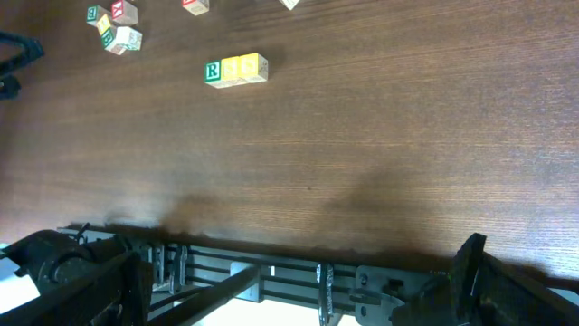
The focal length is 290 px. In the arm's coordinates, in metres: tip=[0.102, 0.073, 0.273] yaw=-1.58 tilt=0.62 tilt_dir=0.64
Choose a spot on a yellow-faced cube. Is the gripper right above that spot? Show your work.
Yellow-faced cube: pixel (254, 62)
Spot straight below the gripper: (382, 202)
Offset right in the image ≈ -0.162 m
Offset up in the image ≈ 0.188 m
Image right, in the arm's axes = (cos(yaw), sin(yaw)) = (cos(-1.58), sin(-1.58)) = (-0.009, -1.000)
Image up, in the arm's axes = (-sin(yaw), cos(yaw)) = (1.000, -0.009)
Move = offset right × image right + offset up × image up = -0.162 × (-0.009, -1.000) + 0.188 × (1.000, -0.009) = (0.189, 0.160) m
New position = tip + move = (0.102, 0.073) + (0.189, 0.160) = (0.291, 0.233) m
Distance to move = √(0.189² + 0.160²) = 0.248 m
Lined up (within 0.02 m)? 0.248 ≥ 0.02, so no
